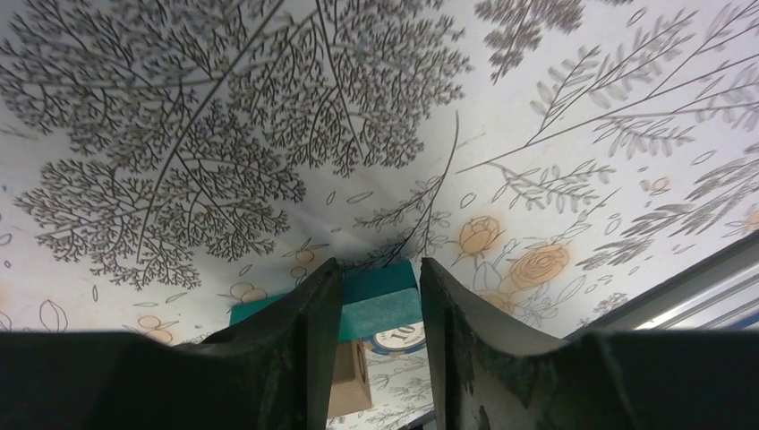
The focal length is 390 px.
Q1. Align with the wooden cube at (349, 396): left or right?
A1. Left

